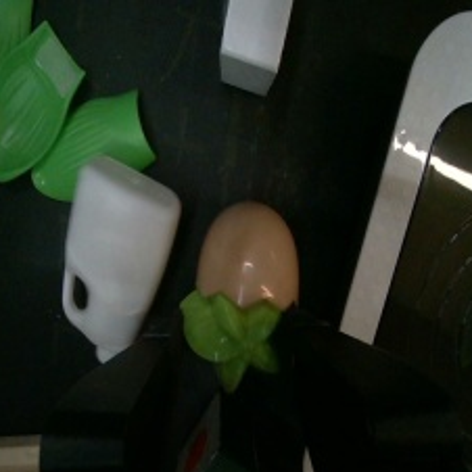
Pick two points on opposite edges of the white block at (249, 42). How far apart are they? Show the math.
Real size ≈ 1.9 cm
Edge pixels: (222, 38), (280, 48)
Apparent size = √((280 − 222)² + (48 − 38)²) = 59 px
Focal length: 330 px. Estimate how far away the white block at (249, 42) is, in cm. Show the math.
Depth = focal length × real size ÷ apparent size = 330 × 1.9 ÷ 59 = 10.6 cm
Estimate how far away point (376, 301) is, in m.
0.123
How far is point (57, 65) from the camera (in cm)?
13.7
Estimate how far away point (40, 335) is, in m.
0.165
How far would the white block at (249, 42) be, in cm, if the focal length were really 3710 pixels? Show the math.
Depth = focal length × real size ÷ apparent size = 3710 × 1.9 ÷ 59 = 119.5 cm
